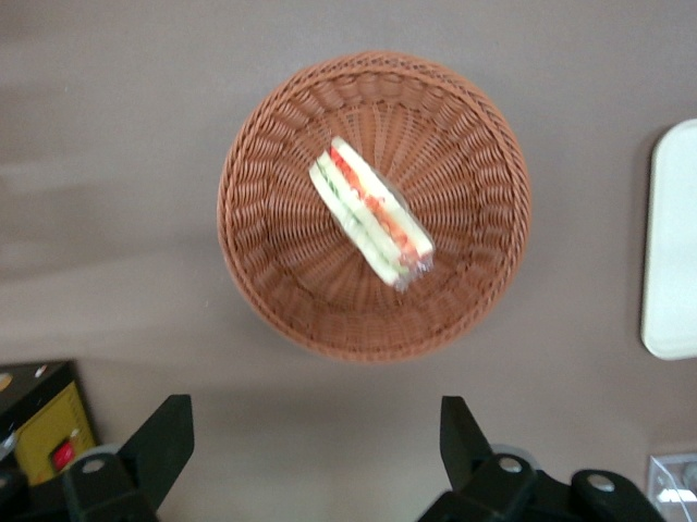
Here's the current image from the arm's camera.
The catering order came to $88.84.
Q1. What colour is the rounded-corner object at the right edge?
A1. The object at the right edge is white.

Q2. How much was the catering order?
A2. The catering order cost $88.84.

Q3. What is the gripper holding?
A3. The gripper isn't holding anything.

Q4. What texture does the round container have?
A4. Woven

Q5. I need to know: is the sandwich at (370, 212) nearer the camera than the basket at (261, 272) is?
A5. Yes.

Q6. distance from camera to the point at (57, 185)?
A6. 0.437 meters.

